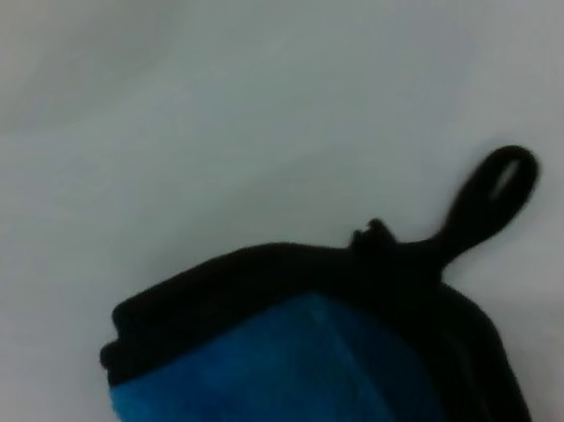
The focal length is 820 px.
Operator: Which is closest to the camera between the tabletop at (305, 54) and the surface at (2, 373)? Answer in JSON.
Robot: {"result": "surface at (2, 373)"}
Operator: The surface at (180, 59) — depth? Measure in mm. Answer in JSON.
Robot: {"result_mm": 218}
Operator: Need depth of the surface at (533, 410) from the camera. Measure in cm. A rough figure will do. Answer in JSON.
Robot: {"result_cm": 21}
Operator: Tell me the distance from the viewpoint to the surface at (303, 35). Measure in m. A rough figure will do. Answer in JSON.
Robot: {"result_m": 0.23}
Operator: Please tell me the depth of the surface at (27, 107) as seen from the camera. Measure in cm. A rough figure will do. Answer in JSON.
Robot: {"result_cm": 21}
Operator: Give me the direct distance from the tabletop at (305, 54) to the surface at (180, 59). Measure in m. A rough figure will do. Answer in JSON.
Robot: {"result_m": 0.03}
